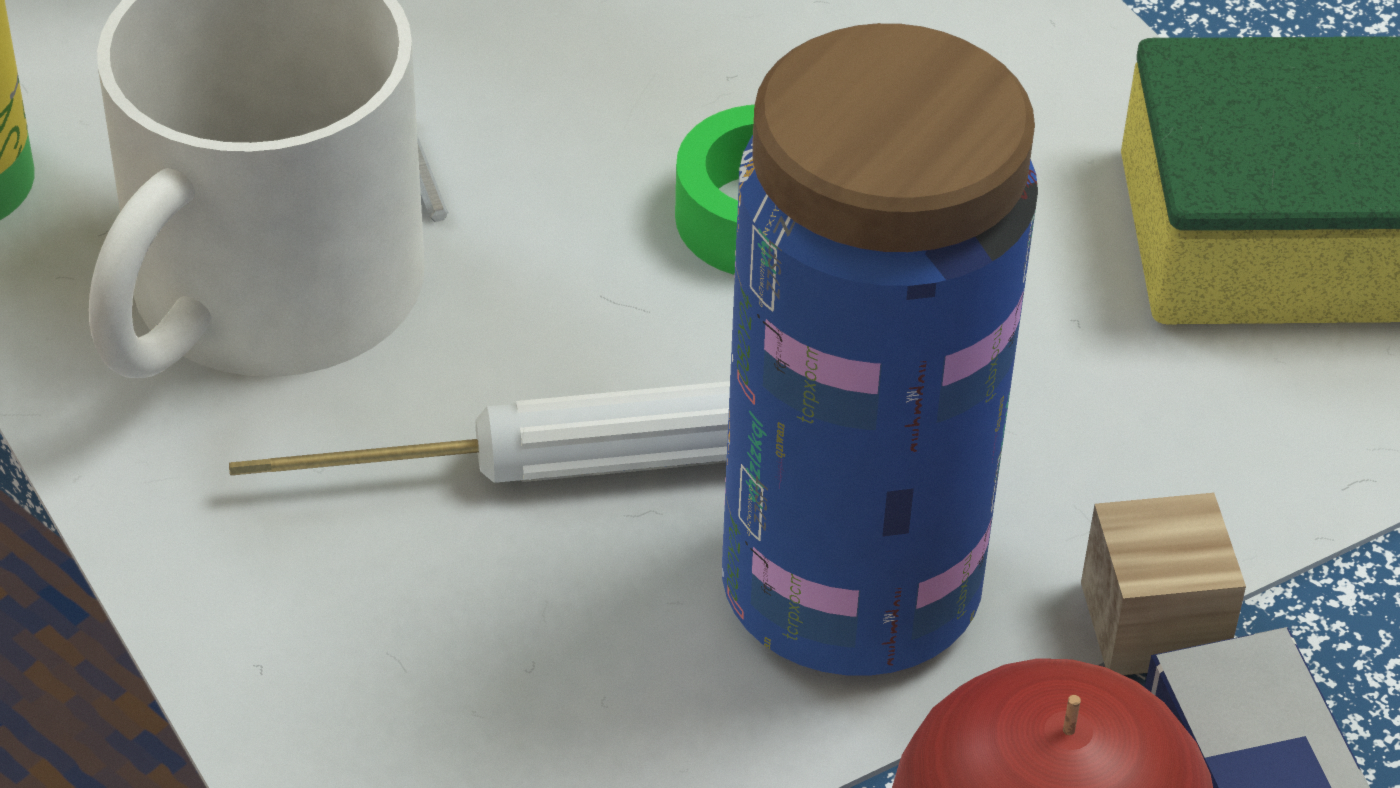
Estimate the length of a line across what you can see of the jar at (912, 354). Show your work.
Physical span ≈ 6.0 cm
Edge pixels: (732, 329), (1012, 368)
Span in pixels = √((1012 - 732)² + (368 - 329)²) = 283 px
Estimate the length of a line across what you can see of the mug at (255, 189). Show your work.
Physical span ≈ 7.4 cm
Edge pixels: (117, 189), (419, 189)
Span in pixels = 419 - 117 = 302 px
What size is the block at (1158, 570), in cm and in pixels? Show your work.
Physical span ≈ 3.5 cm
Edge pixels: (1138, 500), (1181, 648)
Span in pixels = √((1181 - 1138)² + (648 - 500)²) = 154 px
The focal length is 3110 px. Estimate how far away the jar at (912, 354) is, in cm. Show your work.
Distance = focal length × physical span / span in pixels = 3110 × 6.0 / 283 = 65.9 cm
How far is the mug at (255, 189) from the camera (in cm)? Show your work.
Distance = focal length × physical span / span in pixels = 3110 × 7.4 / 302 = 76.2 cm
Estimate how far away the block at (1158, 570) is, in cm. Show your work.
Distance = focal length × physical span / span in pixels = 3110 × 3.5 / 154 = 70.7 cm
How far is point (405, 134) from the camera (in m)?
0.760
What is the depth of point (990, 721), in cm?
64.1
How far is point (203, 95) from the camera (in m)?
0.804
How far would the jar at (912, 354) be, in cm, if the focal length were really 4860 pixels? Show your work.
Distance = focal length × physical span / span in pixels = 4860 × 6.0 / 283 = 103.0 cm
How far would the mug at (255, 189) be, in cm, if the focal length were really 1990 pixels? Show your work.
Distance = focal length × physical span / span in pixels = 1990 × 7.4 / 302 = 48.8 cm
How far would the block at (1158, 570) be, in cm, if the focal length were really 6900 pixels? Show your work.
Distance = focal length × physical span / span in pixels = 6900 × 3.5 / 154 = 156.8 cm
